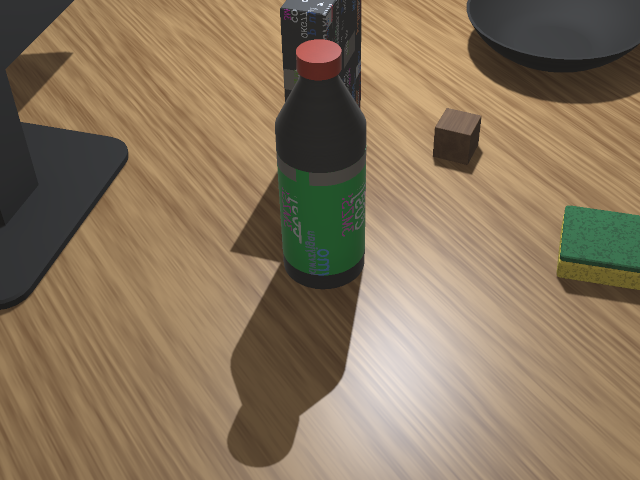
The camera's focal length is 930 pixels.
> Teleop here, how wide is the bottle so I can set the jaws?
About 62 mm.
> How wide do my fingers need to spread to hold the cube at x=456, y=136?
Looks like 41 mm.
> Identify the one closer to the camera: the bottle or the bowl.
It looks like the bottle is nearer.
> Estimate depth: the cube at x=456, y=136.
Looks like 812 mm.
